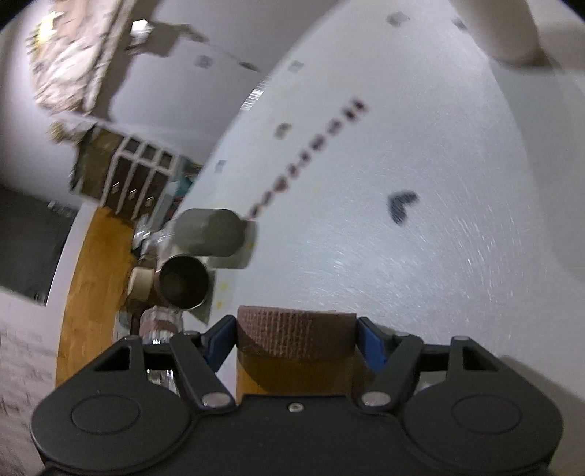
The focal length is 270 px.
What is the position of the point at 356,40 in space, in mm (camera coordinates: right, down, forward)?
(84, -272, 294)

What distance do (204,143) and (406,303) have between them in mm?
1262

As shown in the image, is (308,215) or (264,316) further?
(308,215)

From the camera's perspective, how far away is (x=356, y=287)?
18.6 cm

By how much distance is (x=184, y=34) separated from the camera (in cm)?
78.9

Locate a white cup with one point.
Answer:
(497,32)

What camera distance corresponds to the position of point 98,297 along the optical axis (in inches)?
40.64

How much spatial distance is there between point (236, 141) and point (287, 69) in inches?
6.75

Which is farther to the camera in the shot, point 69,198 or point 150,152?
point 69,198

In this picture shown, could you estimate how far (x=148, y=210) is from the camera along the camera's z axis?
3.781ft

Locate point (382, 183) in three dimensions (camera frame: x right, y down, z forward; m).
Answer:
(0.068, -0.042, 0.196)

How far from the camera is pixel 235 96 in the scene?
3.482ft

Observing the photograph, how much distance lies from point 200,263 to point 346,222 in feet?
0.811

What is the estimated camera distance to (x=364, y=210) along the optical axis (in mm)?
203

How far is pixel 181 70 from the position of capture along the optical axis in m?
0.909

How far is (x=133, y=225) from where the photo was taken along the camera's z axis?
1.408 metres

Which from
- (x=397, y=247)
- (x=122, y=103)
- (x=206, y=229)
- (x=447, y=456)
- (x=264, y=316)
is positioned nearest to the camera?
(x=447, y=456)

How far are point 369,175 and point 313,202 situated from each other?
6.5 centimetres
